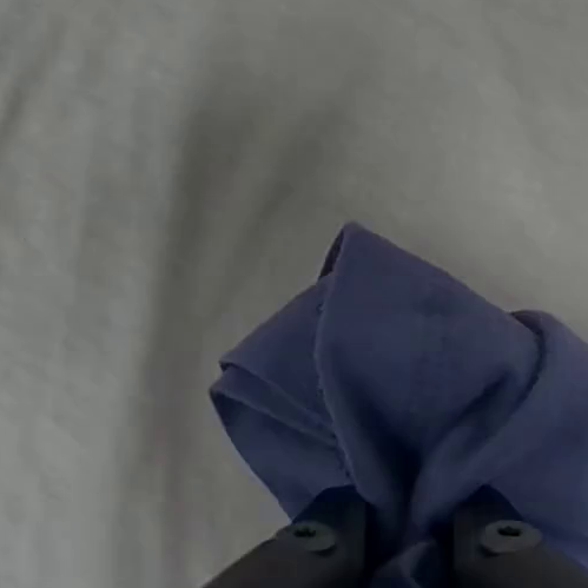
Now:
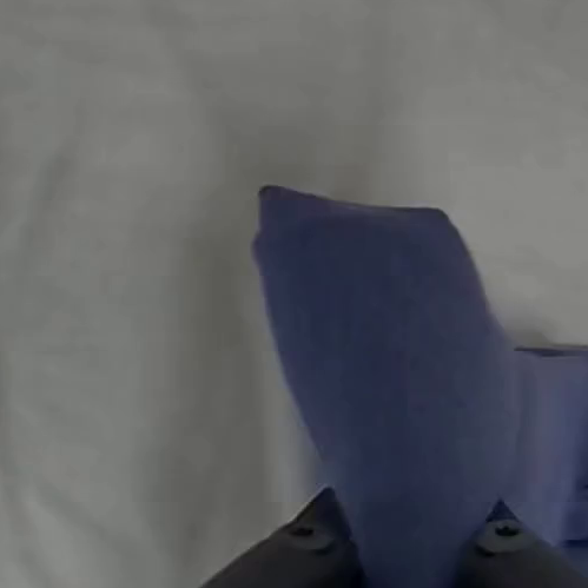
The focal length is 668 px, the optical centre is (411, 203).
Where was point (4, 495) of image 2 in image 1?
[150, 560]
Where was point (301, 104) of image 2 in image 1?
out of view
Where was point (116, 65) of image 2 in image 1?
[415, 15]
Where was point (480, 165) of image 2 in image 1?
out of view
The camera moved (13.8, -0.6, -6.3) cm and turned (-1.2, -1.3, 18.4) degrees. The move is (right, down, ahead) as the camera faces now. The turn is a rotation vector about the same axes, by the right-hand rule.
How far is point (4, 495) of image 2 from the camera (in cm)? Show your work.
In image 1: (150, 560)
Lens distortion: too large to triangulate
Depth by eye ≈ 23.3 cm
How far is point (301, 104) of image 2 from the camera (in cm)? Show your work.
In image 1: out of view, so can't triangulate
Depth by eye ≈ 33.2 cm
